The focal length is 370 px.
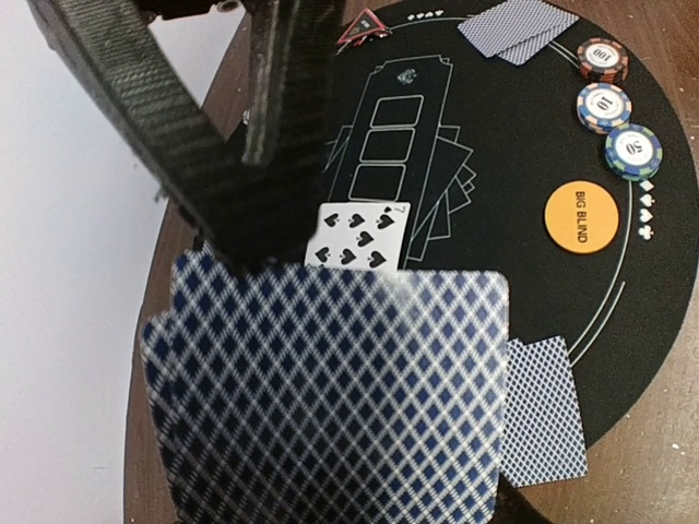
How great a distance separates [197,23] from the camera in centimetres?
49.1

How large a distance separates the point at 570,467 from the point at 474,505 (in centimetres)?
15.9

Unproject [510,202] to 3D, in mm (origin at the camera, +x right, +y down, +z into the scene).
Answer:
(101, -48, 230)

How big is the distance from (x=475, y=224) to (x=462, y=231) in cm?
1.1

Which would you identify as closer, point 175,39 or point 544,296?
point 544,296

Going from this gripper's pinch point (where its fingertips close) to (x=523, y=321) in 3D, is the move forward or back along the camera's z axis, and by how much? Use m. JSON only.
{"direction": "forward", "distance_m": 0.114}

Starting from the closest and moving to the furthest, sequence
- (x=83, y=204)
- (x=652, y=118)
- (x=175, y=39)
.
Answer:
(x=652, y=118) → (x=83, y=204) → (x=175, y=39)

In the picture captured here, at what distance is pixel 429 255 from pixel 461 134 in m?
0.099

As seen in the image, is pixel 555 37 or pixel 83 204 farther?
pixel 83 204

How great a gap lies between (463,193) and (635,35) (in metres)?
0.215

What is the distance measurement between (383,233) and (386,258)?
0.020m

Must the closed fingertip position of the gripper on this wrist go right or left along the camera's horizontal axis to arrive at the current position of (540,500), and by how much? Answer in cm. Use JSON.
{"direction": "right", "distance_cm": 10.8}

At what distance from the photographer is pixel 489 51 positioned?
264 mm

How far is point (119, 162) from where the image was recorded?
41.9 cm

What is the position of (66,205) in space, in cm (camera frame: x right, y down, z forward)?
(-37.3, -8.6, 36.1)

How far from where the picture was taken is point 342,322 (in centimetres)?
5.8

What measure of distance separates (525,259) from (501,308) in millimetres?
170

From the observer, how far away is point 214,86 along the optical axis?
51.3 cm

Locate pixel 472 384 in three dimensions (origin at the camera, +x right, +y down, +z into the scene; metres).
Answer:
(0.020, 0.020, 0.061)

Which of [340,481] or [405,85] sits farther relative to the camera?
[405,85]

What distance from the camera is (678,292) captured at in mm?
161

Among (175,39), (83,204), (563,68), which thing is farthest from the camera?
(175,39)

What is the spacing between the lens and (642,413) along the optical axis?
0.518 feet

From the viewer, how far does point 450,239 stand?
24.6cm

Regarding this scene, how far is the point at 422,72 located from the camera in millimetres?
297

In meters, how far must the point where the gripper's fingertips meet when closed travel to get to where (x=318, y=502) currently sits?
0.044

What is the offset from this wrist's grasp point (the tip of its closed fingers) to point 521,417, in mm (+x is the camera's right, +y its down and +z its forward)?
(95, 33, 100)
